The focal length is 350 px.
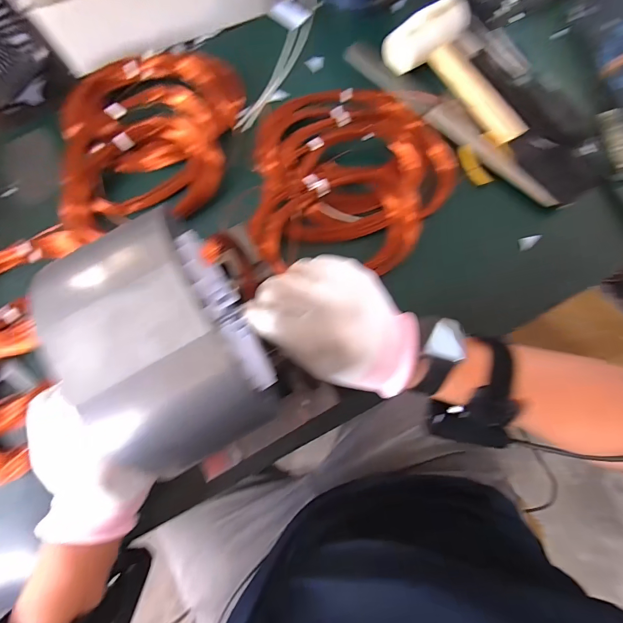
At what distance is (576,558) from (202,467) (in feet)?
4.276

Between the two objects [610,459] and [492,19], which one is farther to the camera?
[492,19]

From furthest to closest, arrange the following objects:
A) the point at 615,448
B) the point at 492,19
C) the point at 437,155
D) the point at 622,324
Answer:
the point at 622,324 → the point at 492,19 → the point at 437,155 → the point at 615,448

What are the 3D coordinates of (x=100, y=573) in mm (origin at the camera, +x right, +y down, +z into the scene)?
(-165, 204, 276)

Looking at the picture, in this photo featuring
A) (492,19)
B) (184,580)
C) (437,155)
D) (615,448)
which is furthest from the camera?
(184,580)

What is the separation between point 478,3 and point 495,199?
0.239 metres

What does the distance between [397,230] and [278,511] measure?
1.313ft

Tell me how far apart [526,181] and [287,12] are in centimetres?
34.3

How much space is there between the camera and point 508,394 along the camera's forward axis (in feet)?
0.897

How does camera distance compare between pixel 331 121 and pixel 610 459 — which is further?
pixel 331 121

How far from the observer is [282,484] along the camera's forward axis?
1.651 ft

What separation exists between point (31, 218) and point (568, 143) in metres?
0.598

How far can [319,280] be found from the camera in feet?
0.831

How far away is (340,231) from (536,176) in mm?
216

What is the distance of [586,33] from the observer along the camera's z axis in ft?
1.328

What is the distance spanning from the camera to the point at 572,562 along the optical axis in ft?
3.478

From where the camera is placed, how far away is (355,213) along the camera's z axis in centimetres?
37.4

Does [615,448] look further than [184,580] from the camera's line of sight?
No

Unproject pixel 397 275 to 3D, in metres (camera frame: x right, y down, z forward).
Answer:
(0.116, -0.048, 0.473)

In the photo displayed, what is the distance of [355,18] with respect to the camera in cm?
42.6

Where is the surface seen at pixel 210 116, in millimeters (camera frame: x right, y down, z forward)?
(-108, -208, 378)

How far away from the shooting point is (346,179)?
35.9cm

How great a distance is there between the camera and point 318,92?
41.0 cm
